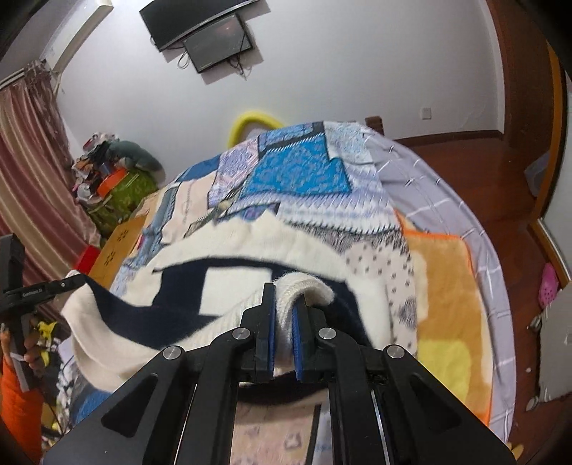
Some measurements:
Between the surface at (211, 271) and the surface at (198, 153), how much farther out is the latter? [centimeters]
Approximately 123.6cm.
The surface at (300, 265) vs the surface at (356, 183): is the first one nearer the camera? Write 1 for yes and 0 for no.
1
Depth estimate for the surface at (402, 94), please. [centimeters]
Approximately 109.9cm.
